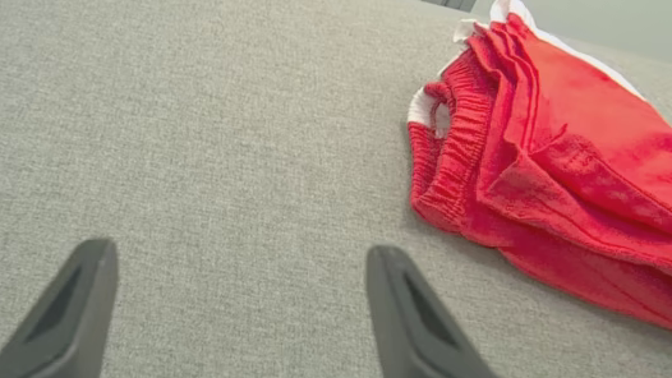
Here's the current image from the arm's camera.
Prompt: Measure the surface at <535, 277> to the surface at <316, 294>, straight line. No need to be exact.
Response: 4 inches.

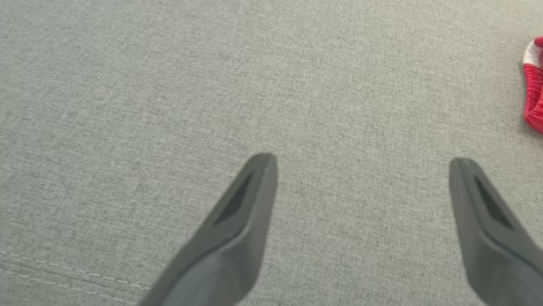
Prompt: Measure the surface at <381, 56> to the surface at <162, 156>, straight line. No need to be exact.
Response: 7 inches.

